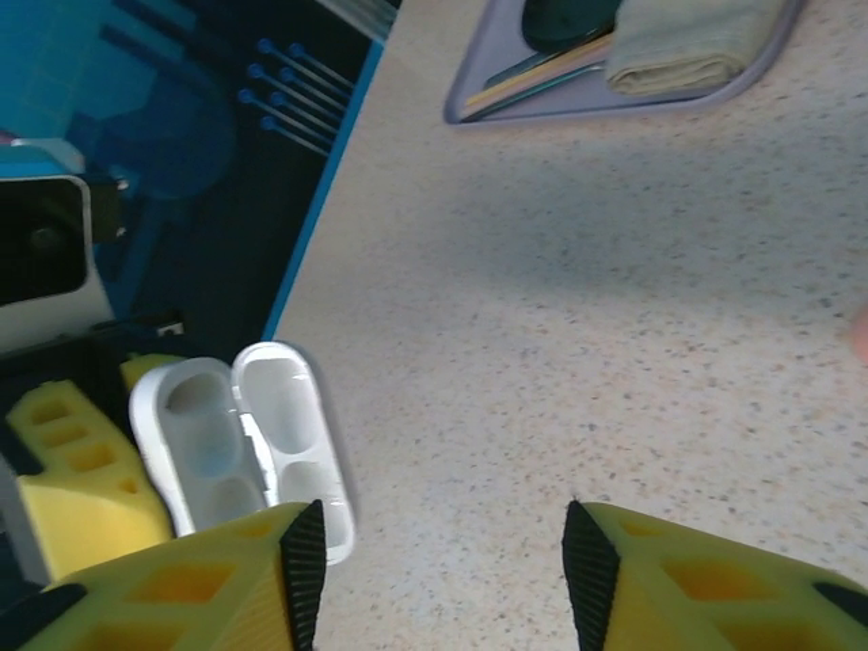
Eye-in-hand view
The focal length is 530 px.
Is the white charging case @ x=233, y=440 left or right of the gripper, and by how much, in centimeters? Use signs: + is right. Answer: -5.4
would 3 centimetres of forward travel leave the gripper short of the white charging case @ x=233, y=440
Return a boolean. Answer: true
